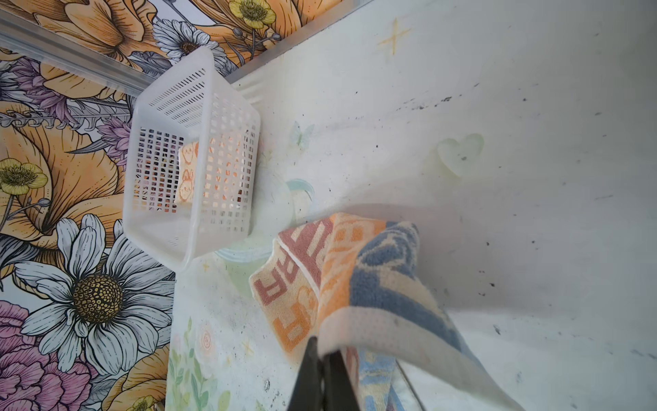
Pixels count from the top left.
### between point (456, 252) and point (262, 317) which is further from camera
point (262, 317)

### between point (351, 43) and point (546, 12) which is further from camera
point (351, 43)

### between point (313, 325) and point (216, 346) which is further from camera
point (216, 346)

### Give me the range from the camera to point (147, 357).
0.570 m

